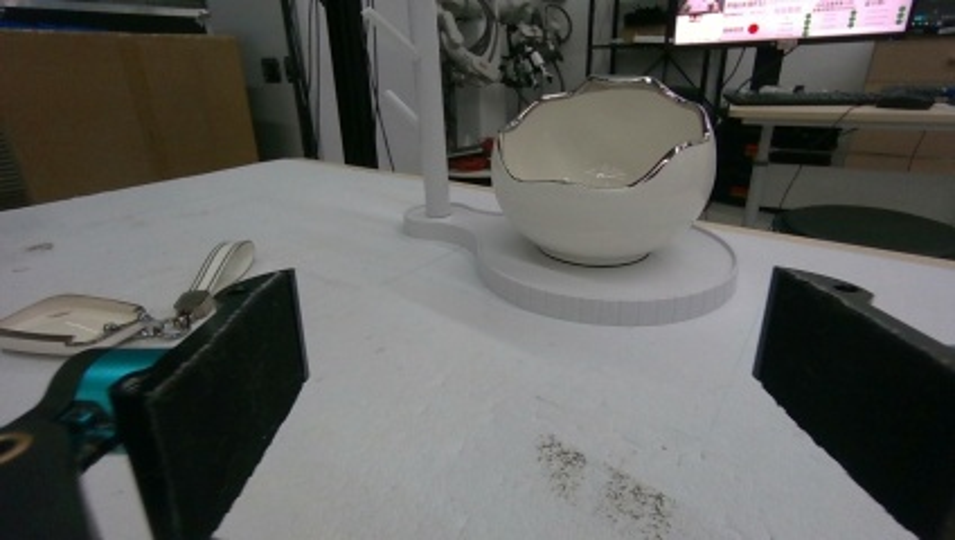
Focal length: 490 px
Measured across, the white egg-shaped bowl at pixel (x=604, y=154) comes to 5.0 in.
